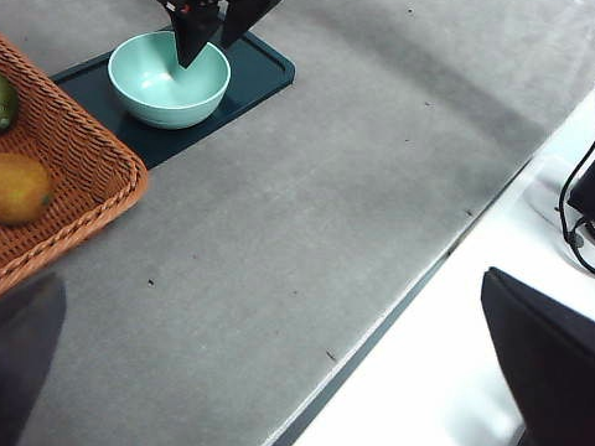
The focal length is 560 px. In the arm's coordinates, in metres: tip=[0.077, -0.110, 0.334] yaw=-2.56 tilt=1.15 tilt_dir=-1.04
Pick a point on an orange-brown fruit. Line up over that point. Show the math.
Orange-brown fruit: pixel (6, 188)
Spot straight below the gripper: below the picture
Error right in the picture ≈ -0.188 m
Error up in the picture ≈ 0.230 m
Picture right, in the arm's axes = (cos(yaw), sin(yaw)) = (cos(-2.56), sin(-2.56)) = (-0.836, -0.549)
Picture up, in the arm's axes = (-sin(yaw), cos(yaw)) = (0.549, -0.836)
Move = error right × picture right + error up × picture up = -0.188 × (-0.836, -0.549) + 0.230 × (0.549, -0.836) = (0.283, -0.089) m
Goal = tip + move = (0.077, -0.110) + (0.283, -0.089) = (0.360, -0.199) m
Distance to move = √(0.283² + (-0.089)²) = 0.297 m
Lined up to begin with (within 0.02 m)? 0.297 ≥ 0.02, so no
